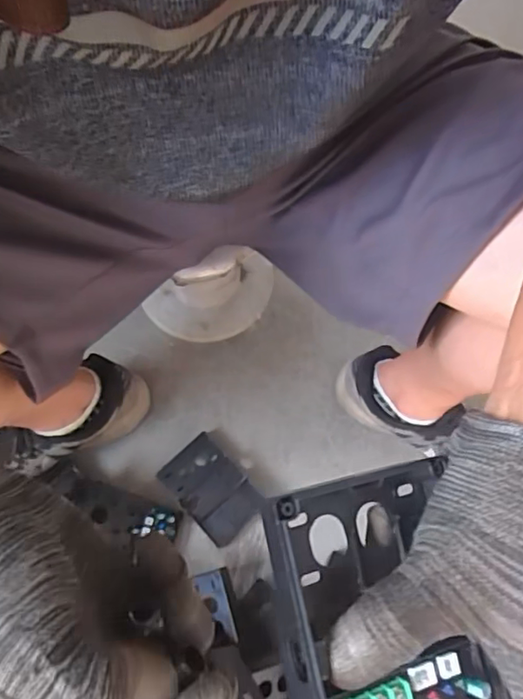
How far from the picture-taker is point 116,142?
1.082 feet

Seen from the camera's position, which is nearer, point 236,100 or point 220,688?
point 220,688

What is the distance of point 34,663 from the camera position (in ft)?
0.59

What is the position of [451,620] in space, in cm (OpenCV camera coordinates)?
(7.1, 10.2, 21.6)

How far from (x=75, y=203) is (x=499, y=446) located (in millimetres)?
351

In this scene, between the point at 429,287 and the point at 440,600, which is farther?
the point at 429,287

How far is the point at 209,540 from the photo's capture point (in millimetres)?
691

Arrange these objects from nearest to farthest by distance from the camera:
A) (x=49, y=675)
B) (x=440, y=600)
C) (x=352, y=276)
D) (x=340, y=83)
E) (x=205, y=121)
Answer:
(x=49, y=675) < (x=440, y=600) < (x=340, y=83) < (x=205, y=121) < (x=352, y=276)

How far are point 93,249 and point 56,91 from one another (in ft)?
0.55

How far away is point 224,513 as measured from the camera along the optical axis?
706 mm

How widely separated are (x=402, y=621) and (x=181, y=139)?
11.07 inches

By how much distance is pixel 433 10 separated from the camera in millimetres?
275

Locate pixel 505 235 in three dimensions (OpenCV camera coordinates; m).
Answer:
(0.154, -0.072, 0.361)

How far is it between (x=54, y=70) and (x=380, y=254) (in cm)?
25.7

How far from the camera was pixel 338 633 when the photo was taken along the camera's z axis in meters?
0.22

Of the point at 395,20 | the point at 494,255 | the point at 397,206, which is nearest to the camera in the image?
the point at 395,20

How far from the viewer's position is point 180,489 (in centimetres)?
71.5

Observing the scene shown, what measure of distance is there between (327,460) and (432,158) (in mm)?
461

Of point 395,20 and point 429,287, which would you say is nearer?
point 395,20

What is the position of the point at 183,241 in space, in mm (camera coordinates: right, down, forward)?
(-67, -93, 481)

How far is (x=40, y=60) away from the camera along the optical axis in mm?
285

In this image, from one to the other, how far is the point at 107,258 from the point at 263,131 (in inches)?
7.32

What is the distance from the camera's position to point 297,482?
741mm
